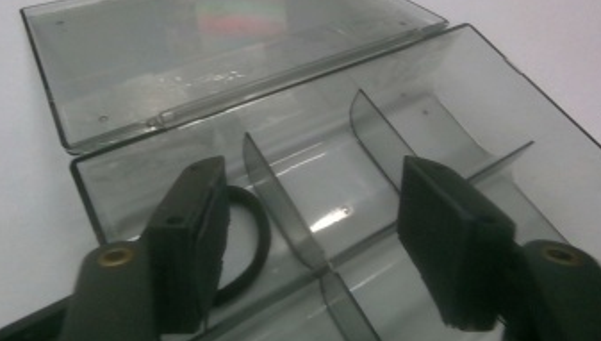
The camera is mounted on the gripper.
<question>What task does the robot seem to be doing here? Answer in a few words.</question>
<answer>Picking or placing a ring</answer>
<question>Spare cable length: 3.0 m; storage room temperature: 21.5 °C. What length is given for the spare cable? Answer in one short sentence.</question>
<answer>The spare cable is 3.0 m long.</answer>
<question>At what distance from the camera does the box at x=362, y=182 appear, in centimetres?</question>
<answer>18.2 cm</answer>
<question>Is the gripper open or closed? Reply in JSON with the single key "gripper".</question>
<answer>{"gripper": "open"}</answer>
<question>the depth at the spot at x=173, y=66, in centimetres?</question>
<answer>19.1 cm</answer>
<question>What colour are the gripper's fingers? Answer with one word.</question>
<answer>Black</answer>
